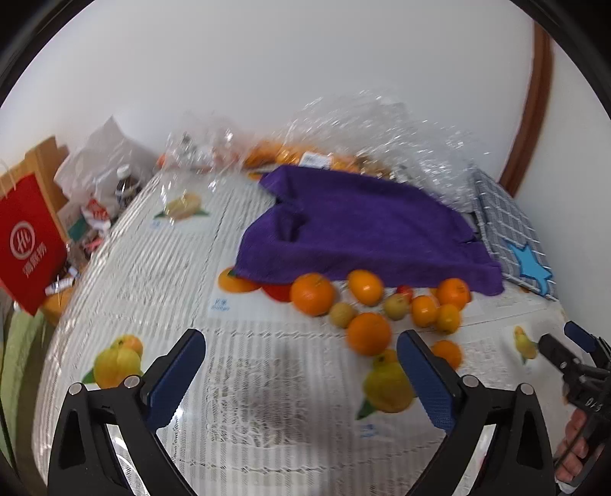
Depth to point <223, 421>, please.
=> Roughly 142 mm from the viewpoint.
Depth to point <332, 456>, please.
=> Roughly 132 mm from the viewpoint.
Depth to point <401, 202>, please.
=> Roughly 397 mm from the viewpoint.
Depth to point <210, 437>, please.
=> Roughly 131 mm from the viewpoint.
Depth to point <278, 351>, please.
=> Roughly 193 mm from the viewpoint.
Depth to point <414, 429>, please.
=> Roughly 147 mm from the viewpoint.
